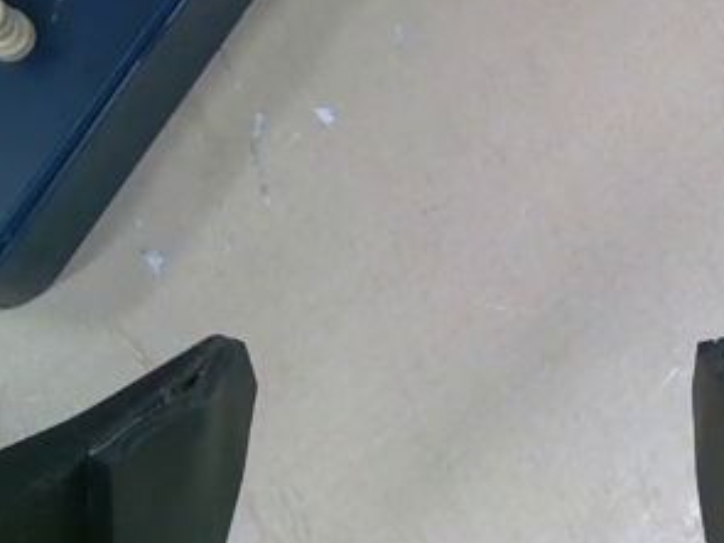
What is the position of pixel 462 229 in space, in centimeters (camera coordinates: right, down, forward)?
(3.4, -1.4, 35.1)

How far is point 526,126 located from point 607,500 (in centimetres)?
12.6

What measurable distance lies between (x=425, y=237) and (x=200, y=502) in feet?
0.745

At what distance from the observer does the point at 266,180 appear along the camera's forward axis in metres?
0.353

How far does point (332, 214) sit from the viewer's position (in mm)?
352

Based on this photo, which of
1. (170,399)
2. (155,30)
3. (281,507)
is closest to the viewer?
(170,399)

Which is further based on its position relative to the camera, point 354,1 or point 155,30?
point 354,1

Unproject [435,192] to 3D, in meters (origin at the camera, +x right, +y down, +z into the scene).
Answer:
(0.025, -0.026, 0.352)

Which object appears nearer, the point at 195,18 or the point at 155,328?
the point at 195,18

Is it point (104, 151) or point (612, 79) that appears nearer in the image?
point (104, 151)

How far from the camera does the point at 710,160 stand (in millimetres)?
352

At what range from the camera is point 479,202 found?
1.154 ft

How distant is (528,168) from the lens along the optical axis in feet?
1.157

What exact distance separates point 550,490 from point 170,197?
0.154 m

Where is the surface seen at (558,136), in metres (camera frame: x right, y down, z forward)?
(0.067, -0.046, 0.354)

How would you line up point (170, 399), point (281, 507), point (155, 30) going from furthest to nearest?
1. point (281, 507)
2. point (155, 30)
3. point (170, 399)

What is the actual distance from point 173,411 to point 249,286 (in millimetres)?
230

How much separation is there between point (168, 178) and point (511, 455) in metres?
0.142

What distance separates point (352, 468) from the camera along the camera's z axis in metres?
0.344

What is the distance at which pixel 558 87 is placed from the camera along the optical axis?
35.5 cm

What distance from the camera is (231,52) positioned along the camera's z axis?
1.171ft

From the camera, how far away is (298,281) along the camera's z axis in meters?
0.350

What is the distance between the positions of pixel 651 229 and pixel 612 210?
0.050ft
